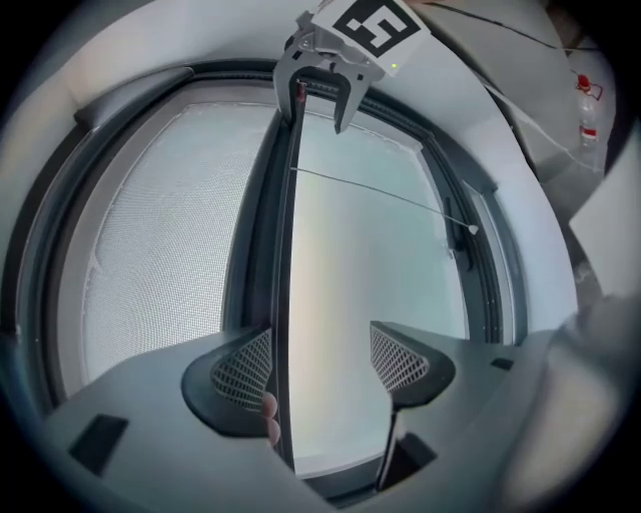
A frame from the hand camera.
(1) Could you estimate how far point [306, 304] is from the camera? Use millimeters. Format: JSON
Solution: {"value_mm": 180}
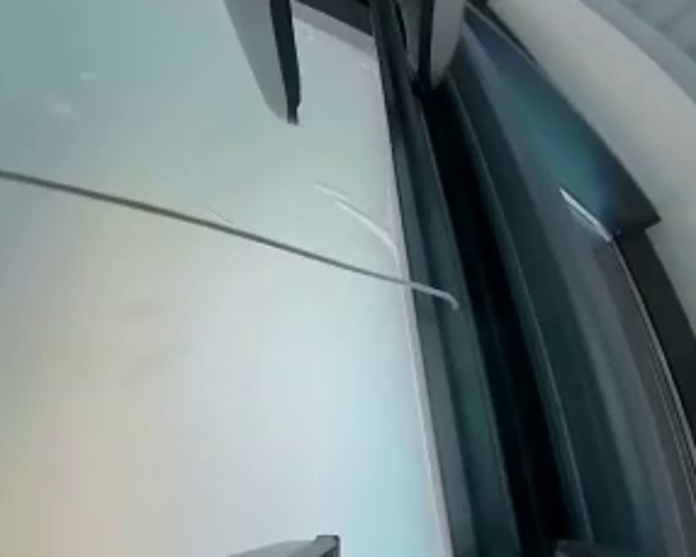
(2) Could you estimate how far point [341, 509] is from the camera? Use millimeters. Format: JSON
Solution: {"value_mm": 140}
